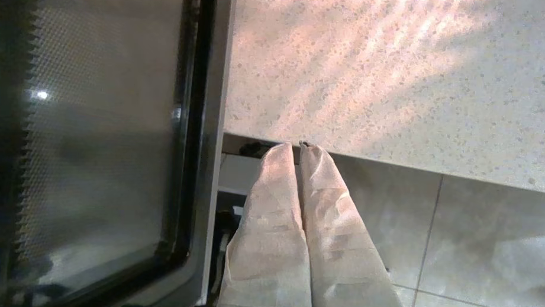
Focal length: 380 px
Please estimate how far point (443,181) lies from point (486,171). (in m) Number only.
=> 0.771
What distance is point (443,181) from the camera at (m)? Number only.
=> 1.047
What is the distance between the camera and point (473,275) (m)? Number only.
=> 1.036
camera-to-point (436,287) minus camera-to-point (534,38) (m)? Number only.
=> 0.734
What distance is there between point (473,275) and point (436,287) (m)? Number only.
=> 0.100
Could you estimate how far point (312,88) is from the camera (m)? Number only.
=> 0.357
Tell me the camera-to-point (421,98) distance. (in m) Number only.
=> 0.341
